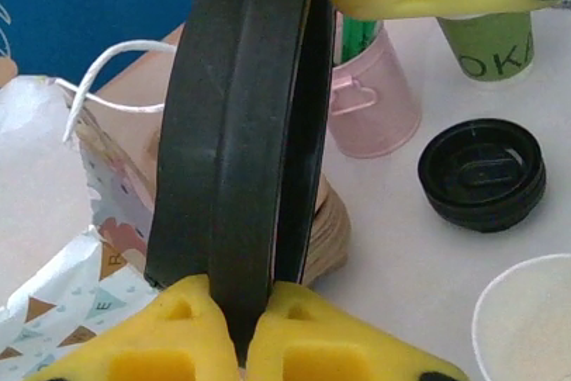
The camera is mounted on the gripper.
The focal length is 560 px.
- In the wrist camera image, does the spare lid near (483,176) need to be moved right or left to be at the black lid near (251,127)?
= left
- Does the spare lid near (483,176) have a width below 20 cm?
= yes
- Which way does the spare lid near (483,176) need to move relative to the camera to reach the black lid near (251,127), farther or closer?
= closer
